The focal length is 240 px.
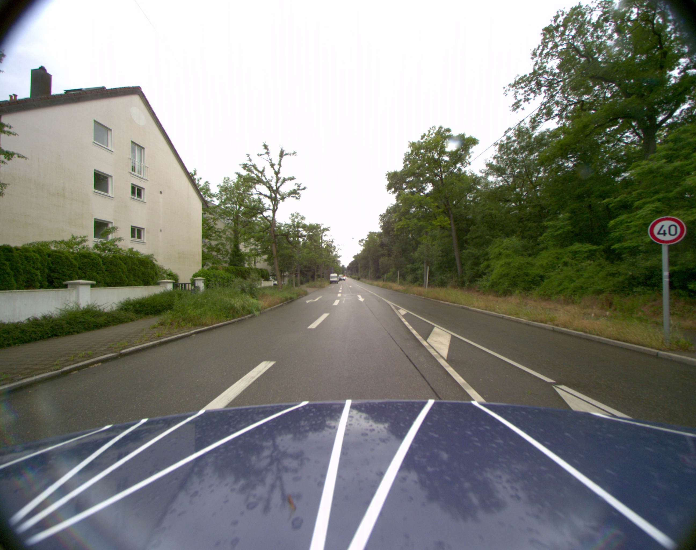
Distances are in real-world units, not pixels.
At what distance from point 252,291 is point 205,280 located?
4.02m

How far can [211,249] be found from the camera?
29569 millimetres

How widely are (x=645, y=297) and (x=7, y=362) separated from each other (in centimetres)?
1873

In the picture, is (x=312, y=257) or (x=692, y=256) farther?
(x=312, y=257)

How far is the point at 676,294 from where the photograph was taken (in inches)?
359

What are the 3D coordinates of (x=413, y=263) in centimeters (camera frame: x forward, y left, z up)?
(5319, -1405, 309)

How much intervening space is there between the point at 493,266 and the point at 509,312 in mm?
12566

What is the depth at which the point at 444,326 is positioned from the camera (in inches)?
322

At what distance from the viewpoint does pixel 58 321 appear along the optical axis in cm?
725

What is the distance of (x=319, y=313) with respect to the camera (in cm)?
1119

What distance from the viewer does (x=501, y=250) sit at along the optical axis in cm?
1971

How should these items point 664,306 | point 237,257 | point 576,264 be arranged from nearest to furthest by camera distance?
1. point 664,306
2. point 576,264
3. point 237,257

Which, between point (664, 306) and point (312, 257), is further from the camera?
point (312, 257)

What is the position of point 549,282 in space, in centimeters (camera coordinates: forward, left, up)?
(1519, -1242, -32)

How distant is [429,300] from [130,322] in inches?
614

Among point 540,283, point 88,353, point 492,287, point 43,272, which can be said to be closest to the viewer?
point 88,353

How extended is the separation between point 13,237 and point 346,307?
47.9 ft

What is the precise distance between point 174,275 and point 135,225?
379 centimetres

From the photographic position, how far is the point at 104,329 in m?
7.72

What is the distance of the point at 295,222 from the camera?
63.6ft

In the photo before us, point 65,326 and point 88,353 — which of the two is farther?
point 65,326

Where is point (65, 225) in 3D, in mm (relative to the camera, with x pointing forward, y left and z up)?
(11966, 13889, 2558)

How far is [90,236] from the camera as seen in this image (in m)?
13.0
